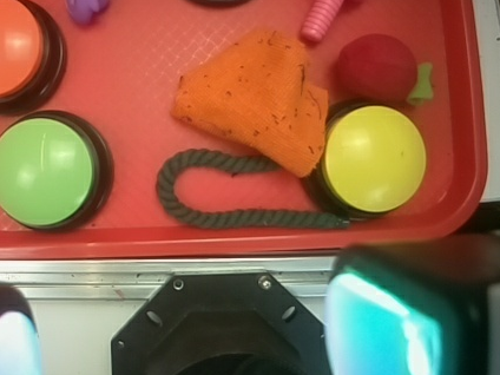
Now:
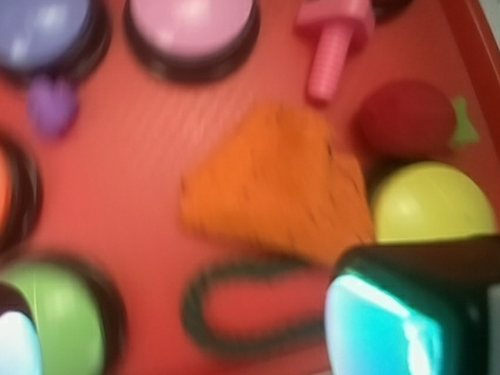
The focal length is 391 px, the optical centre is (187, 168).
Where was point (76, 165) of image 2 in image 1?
[96, 51]
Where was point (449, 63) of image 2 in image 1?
[430, 34]
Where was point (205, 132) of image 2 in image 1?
[209, 46]
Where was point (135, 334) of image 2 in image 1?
[116, 194]
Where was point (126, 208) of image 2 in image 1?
[131, 93]
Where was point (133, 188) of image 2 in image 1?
[140, 78]
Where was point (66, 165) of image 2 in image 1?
[89, 49]
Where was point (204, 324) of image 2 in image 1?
[173, 199]
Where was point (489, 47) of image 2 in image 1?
[467, 28]
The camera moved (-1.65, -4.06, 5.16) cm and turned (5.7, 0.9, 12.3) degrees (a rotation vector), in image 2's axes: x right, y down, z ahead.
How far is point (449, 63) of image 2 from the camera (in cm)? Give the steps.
Match in image 1: (430, 34)
Lens distortion: too large to triangulate
Depth: about 25.4 cm
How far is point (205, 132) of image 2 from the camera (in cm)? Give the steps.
Match in image 1: (209, 46)
Lens distortion: small
Corrected for the turn = (209, 46) rotated by (-5.7, -0.9, -12.3) degrees = (181, 86)
Parallax in y = 86 - 132 = -46 px
Pixels from centre = 86 - 168 = -82 px
Depth = (focal length * move down - pixels from centre * move ahead) / parallax = (391 * (-4.06) - (-82) * 5.16) / (-46) = (-1587.46 - (-423.12)) / (-46) = -1164.34 / (-46) = 25.3 cm
